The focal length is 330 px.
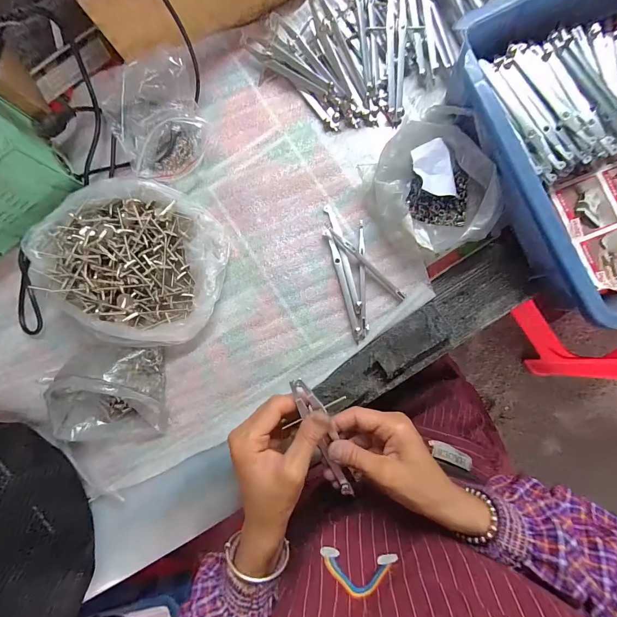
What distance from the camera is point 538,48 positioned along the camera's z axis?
1.011ft

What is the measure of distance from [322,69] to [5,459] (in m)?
0.520

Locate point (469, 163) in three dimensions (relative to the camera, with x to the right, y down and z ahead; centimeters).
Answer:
(15.7, -14.1, 31.7)

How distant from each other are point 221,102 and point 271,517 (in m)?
0.418

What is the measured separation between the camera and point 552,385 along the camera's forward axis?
0.884 m

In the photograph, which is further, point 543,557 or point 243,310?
point 243,310

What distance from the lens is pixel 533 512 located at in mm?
279

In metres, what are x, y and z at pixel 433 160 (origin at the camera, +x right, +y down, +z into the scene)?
(0.124, -0.146, 0.323)

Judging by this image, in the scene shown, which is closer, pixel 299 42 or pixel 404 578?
pixel 404 578

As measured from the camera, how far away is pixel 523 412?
91.4 centimetres

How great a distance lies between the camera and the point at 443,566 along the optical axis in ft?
0.831

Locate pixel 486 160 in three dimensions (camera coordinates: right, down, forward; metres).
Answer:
(0.168, -0.140, 0.307)

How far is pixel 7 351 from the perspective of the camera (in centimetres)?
37.9

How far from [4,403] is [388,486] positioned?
42.3cm

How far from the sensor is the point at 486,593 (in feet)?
0.738

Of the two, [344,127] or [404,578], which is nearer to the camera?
[404,578]

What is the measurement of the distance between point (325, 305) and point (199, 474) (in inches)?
9.30

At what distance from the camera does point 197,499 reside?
1.205 feet

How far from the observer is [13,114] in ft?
1.072

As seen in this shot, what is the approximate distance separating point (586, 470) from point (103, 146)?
134.3 centimetres

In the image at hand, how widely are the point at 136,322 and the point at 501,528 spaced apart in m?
0.392
